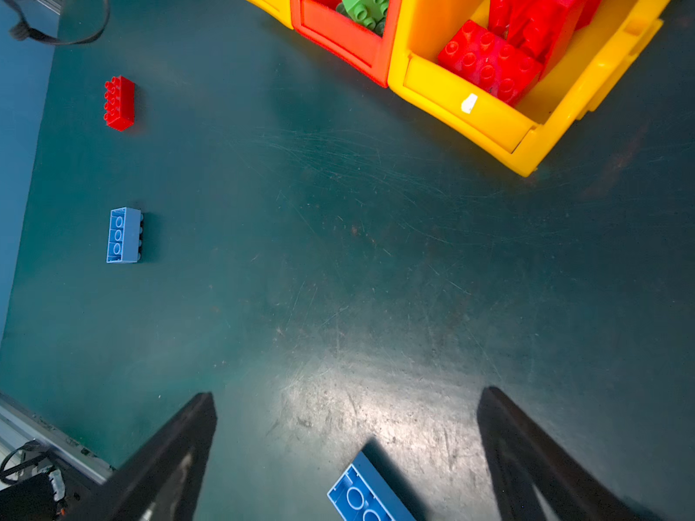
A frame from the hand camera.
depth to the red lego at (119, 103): 15.0 inches.
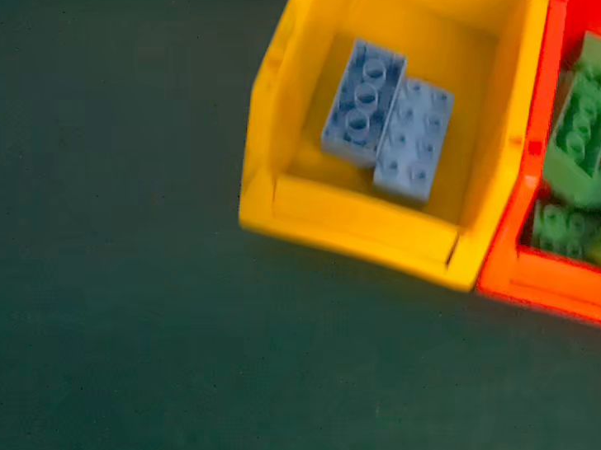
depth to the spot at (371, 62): 12.2 inches.
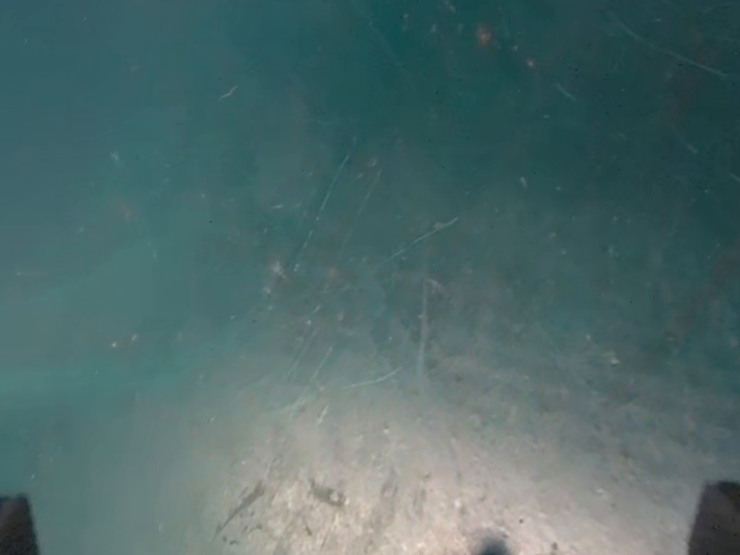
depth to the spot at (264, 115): 11.4 inches.
